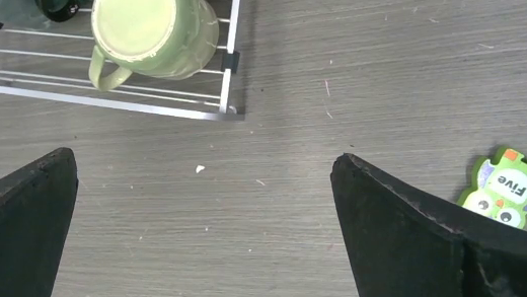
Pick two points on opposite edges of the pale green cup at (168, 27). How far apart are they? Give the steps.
Real size ~ 10.9 cm
Edges: (92, 27), (218, 27)
Apparent size = 218 - 92 = 126 px
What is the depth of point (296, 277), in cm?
43.2
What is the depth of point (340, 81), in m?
0.42
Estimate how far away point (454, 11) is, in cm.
38.7
